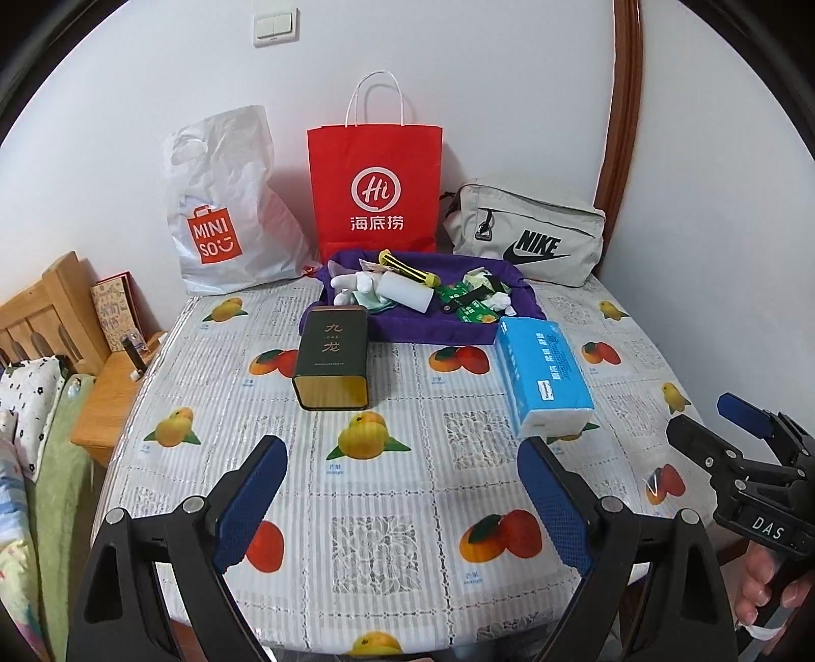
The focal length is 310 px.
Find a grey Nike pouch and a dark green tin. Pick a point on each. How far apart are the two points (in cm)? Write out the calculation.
Grey Nike pouch: at (527, 235), depth ≈ 54.0 cm
Dark green tin: at (334, 364), depth ≈ 32.0 cm
Offset in the image plane ≈ 39.6 cm
Depth offset = 54.0 - 32.0 = 22.0 cm
Total distance = √(offset in the image plane² + depth offset²) = √(39.6² + 22.0²) = 45.3 cm
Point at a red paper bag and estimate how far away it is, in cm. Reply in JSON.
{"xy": [375, 189], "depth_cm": 48.7}
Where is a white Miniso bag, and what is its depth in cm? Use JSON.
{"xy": [224, 214], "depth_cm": 39.0}
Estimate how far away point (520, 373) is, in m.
0.334
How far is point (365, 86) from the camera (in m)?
0.441
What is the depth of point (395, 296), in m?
0.455
